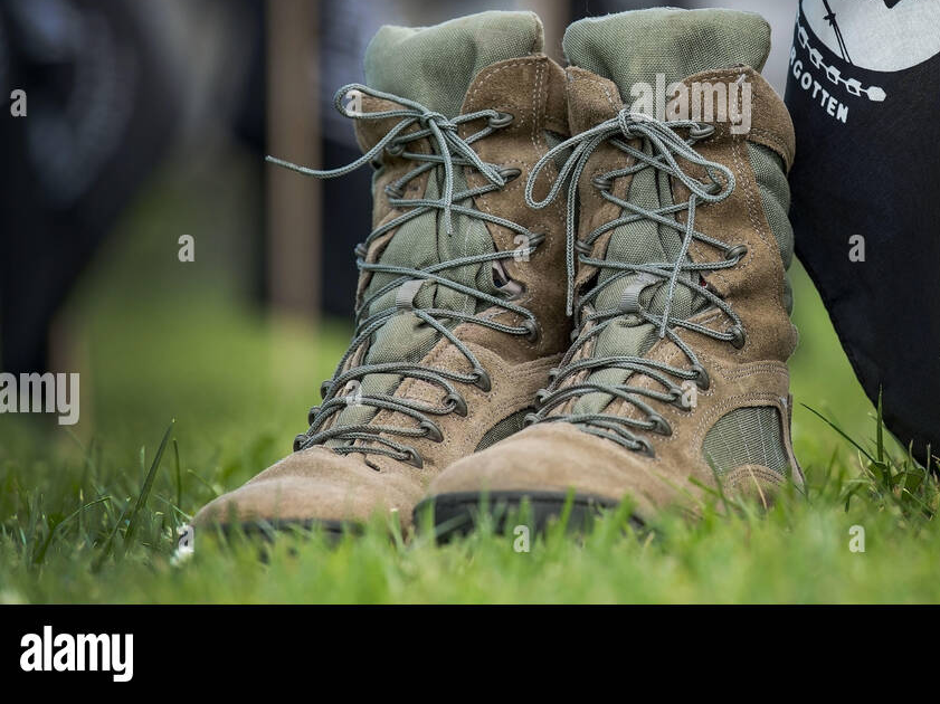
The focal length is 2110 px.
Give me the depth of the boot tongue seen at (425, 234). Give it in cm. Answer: 108.7
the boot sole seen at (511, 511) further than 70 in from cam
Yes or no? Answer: no
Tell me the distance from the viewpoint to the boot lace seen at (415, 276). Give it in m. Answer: 1.079
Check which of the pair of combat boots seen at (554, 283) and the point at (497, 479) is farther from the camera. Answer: pair of combat boots seen at (554, 283)
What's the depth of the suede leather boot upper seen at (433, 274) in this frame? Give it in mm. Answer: 1075
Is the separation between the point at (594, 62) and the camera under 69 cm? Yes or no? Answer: no
